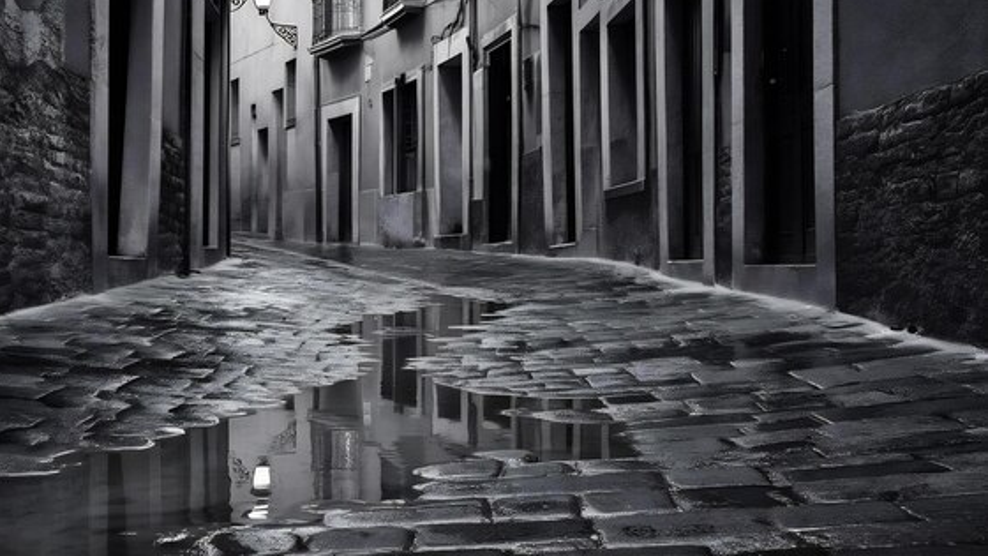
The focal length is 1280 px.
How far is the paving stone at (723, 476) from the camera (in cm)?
337.3
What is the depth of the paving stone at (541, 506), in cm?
307.2
